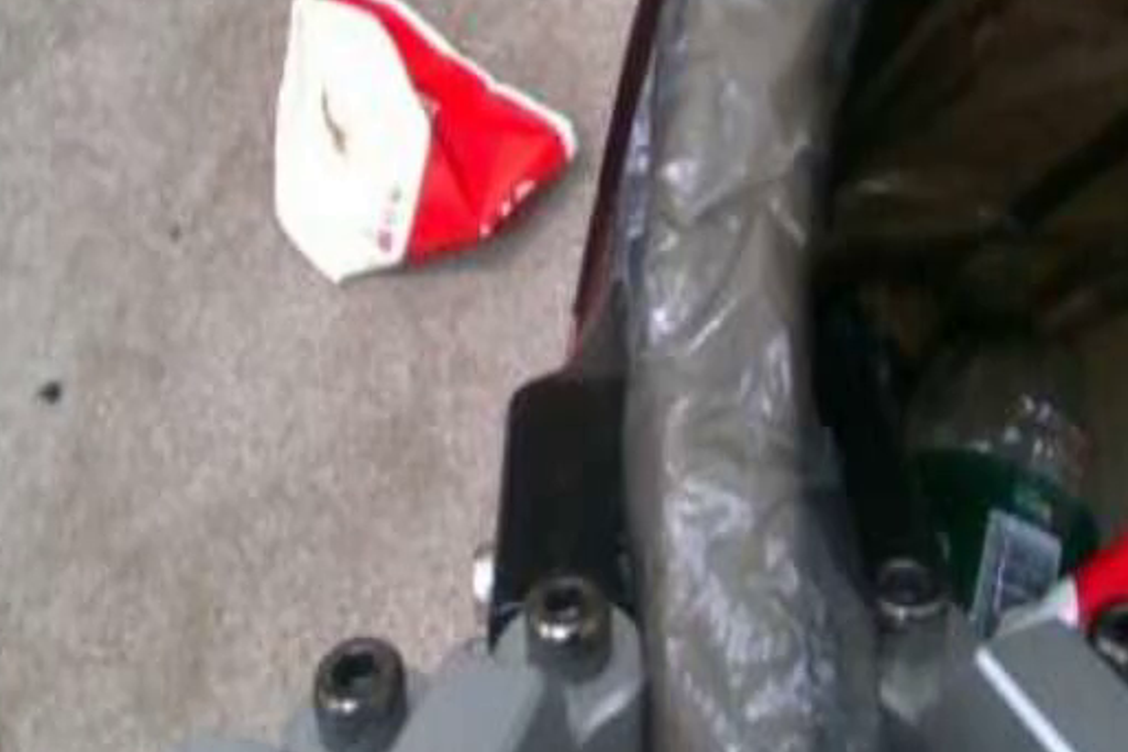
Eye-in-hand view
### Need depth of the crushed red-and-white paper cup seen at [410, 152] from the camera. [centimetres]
51.4

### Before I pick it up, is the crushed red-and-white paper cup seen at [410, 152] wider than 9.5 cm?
yes

